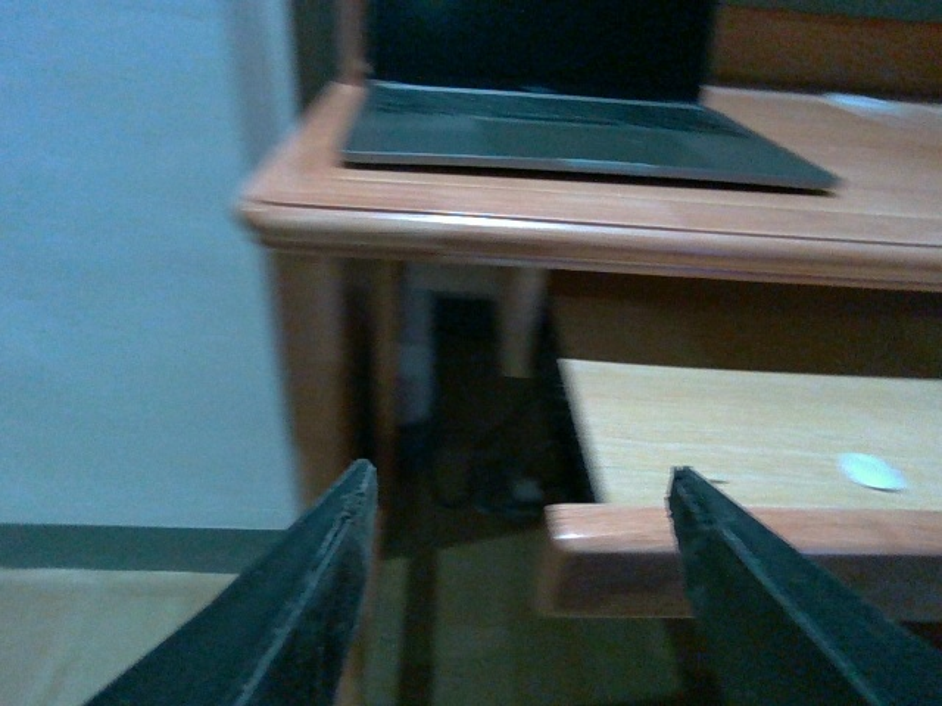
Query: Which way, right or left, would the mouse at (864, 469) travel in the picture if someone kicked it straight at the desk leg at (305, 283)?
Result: left
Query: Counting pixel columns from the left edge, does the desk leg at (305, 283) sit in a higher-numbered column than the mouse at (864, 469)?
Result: no
